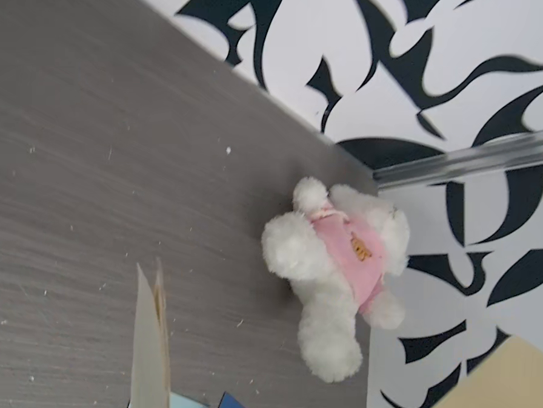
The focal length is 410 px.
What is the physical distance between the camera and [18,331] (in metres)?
0.300

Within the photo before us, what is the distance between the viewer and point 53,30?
374 mm

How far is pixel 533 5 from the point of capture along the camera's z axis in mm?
561

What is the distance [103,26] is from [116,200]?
7.01 inches

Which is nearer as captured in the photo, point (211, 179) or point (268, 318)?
point (211, 179)

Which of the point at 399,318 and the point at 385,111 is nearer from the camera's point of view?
the point at 399,318

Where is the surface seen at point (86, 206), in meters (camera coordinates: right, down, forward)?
(-0.181, 0.000, 0.372)

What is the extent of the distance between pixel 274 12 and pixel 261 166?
183 millimetres

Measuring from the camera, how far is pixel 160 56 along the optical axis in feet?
1.588

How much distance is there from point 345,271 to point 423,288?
0.315 metres

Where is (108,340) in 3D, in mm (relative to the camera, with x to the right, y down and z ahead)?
(-158, 126, 368)

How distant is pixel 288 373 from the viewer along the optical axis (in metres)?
0.583

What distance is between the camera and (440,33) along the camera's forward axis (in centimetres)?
59.5

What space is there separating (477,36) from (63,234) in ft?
1.780

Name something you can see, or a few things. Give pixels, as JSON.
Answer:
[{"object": "paper", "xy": [148, 358]}]

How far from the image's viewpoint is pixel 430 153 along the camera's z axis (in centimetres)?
85.7

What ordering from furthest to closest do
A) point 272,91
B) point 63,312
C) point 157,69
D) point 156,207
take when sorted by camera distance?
point 272,91, point 157,69, point 156,207, point 63,312

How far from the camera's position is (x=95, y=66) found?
1.338ft
